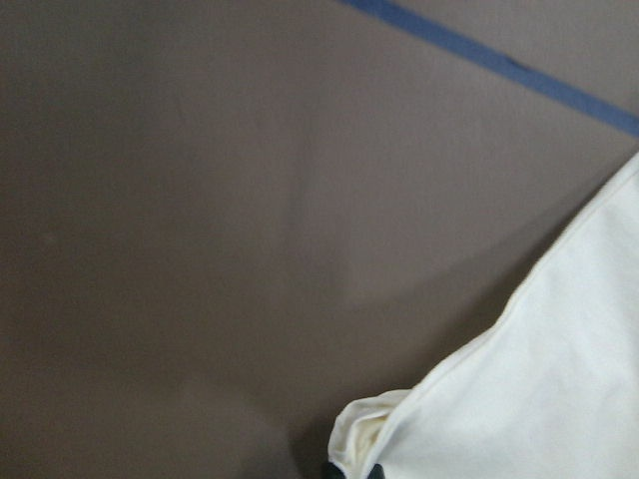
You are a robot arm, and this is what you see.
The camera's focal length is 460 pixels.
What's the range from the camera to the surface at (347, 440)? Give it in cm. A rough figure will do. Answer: 16 cm
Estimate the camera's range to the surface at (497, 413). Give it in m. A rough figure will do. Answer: 0.19 m
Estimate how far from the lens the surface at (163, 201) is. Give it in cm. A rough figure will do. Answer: 18 cm
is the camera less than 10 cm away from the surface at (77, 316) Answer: No
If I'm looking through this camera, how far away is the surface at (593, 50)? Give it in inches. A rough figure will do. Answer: 8 in
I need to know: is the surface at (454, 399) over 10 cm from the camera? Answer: Yes
